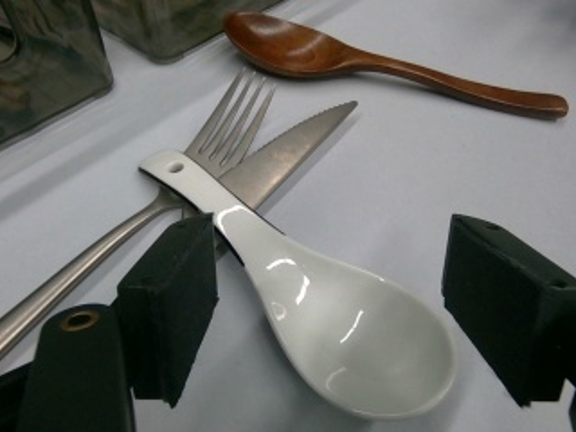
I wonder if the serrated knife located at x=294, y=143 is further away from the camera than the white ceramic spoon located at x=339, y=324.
Yes
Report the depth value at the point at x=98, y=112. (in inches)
7.1
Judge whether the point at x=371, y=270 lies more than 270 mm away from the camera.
No
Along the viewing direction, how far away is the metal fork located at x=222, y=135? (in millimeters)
175
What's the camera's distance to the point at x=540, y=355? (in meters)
0.066
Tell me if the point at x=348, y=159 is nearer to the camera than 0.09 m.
No
